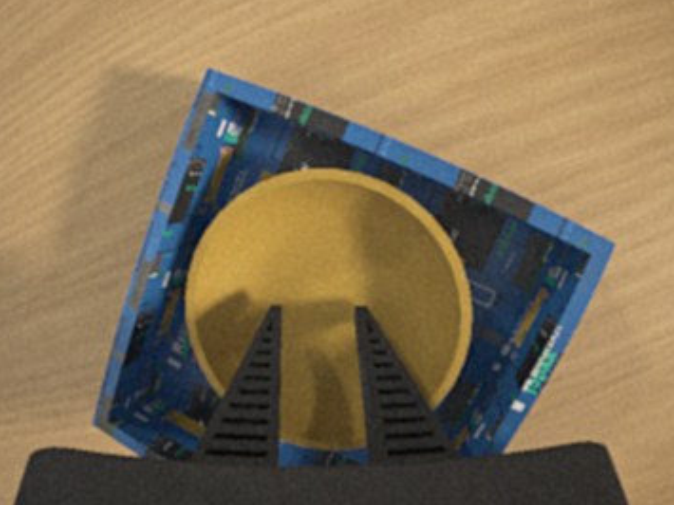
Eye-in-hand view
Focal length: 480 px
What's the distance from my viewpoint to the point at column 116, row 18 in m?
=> 0.164 m
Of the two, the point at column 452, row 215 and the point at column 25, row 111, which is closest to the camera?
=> the point at column 452, row 215
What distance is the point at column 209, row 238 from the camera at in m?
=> 0.142 m
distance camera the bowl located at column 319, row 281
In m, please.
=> 0.156 m
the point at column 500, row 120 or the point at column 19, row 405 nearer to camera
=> the point at column 500, row 120
